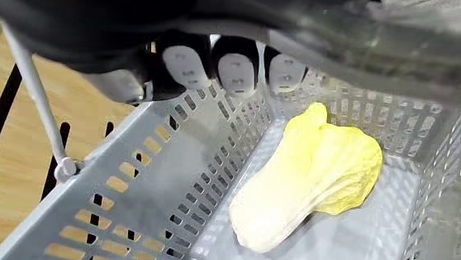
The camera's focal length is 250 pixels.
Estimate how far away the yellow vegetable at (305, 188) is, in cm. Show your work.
True size ≈ 16.9 cm
Endpoints: (260, 252), (350, 128)
Size in pixels = √((350 − 260)² + (252 − 128)²) = 153 px
Depth = focal length × true size ÷ size in pixels = 250 × 16.9 ÷ 153 = 27.6 cm
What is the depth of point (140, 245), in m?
0.236
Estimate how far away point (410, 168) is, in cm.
28.7
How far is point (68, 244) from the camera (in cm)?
17.6
